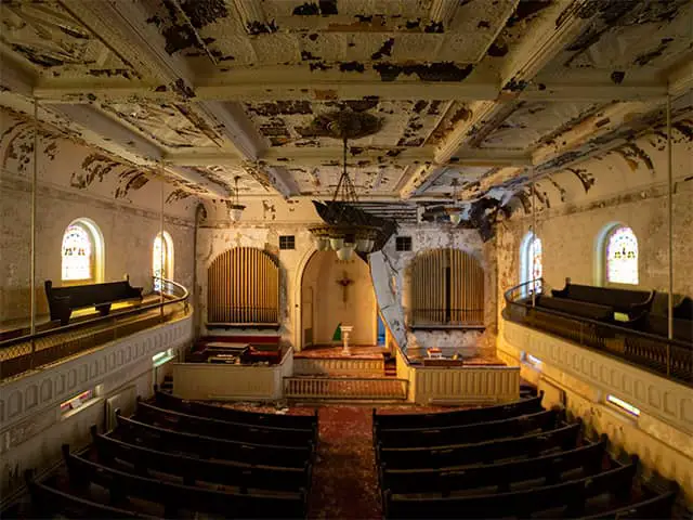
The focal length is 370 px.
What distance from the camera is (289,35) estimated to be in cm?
329

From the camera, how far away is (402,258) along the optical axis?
13711 mm

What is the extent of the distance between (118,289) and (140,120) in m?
4.92

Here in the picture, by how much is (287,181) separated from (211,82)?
5708 mm

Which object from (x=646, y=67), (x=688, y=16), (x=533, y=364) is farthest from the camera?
(x=533, y=364)

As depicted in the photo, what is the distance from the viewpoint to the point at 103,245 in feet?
29.1

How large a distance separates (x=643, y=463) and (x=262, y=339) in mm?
10877

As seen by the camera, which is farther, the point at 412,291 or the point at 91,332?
the point at 412,291

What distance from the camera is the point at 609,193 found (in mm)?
8062

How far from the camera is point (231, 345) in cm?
1210

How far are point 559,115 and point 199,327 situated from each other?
12733mm

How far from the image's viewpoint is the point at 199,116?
5.05m

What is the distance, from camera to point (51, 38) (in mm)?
3375

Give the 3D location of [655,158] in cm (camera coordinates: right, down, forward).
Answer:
(546, -179, 662)

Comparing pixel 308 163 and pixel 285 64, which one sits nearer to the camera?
pixel 285 64

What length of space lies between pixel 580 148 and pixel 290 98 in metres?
5.33

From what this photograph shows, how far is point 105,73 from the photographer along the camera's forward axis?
3924 mm

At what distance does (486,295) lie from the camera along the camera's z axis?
534 inches

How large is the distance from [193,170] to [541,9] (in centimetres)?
771

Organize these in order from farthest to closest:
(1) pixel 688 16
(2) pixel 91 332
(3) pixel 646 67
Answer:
(2) pixel 91 332 > (3) pixel 646 67 > (1) pixel 688 16

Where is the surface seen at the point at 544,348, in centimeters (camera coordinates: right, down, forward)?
(402, 180, 762)

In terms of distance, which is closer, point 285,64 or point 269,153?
point 285,64

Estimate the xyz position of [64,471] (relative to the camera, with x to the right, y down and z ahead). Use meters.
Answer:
(-4.67, 3.51, 6.20)
